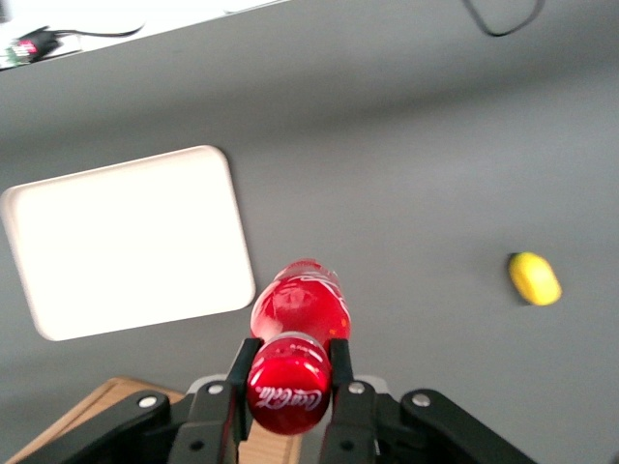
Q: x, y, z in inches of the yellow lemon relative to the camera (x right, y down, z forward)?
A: (12.5, 2.6, 21.1)
